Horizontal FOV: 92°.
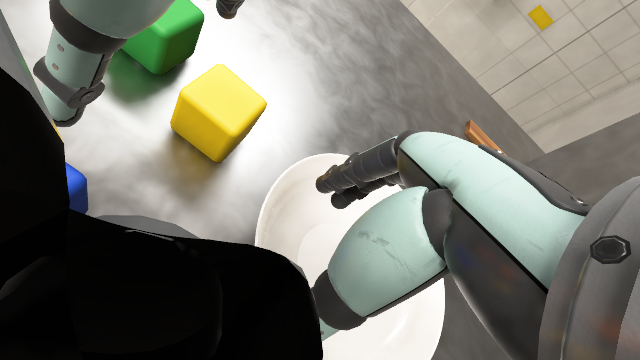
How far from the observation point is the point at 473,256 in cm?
6.1

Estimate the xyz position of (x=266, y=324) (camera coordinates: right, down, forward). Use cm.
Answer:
(-0.4, 1.0, 2.2)

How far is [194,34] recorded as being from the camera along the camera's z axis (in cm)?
33.7

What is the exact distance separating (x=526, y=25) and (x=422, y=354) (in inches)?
132.32

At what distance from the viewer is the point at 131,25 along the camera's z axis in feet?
0.279

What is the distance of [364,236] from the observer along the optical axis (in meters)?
0.081

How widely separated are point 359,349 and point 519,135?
2.803ft

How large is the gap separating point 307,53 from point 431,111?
0.308m

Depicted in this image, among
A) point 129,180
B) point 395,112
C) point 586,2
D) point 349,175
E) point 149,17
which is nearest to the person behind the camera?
point 149,17

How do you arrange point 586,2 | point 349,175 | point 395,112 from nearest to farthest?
point 349,175, point 395,112, point 586,2

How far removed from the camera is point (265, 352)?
2.1cm

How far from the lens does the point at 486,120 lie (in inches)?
31.96

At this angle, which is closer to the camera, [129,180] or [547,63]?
[129,180]

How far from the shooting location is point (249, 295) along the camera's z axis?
0.022 metres

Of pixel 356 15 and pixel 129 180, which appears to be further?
pixel 356 15

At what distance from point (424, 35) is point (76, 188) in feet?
2.811

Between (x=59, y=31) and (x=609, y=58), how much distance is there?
3.792 meters

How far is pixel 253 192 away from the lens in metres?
0.346

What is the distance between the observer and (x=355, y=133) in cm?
48.9

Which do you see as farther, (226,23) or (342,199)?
(226,23)

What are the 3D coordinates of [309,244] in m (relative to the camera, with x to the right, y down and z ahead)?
(-0.012, 0.073, 0.349)

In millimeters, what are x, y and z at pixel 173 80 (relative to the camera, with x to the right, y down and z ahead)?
(-166, -113, 350)

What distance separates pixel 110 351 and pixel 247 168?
0.341 meters
